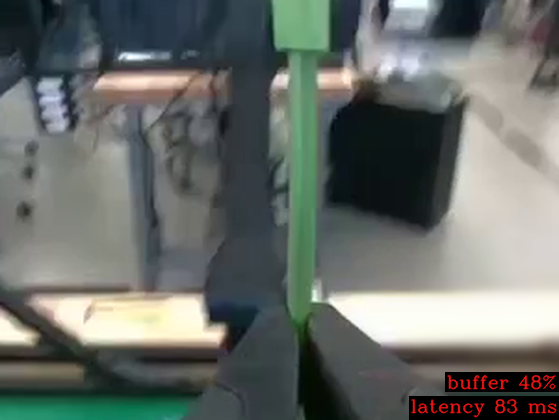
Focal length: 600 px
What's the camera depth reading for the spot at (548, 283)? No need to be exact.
That's 8 feet.
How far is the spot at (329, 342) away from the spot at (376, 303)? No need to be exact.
Roughly 2 feet in a straight line.
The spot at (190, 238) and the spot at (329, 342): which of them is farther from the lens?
It's the spot at (190, 238).
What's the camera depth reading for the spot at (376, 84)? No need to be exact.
Its depth is about 9 feet.
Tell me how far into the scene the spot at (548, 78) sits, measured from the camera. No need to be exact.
The depth is 16 feet.
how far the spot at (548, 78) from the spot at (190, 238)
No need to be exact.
It comes to 12 feet.
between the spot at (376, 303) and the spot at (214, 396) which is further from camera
Farther: the spot at (376, 303)
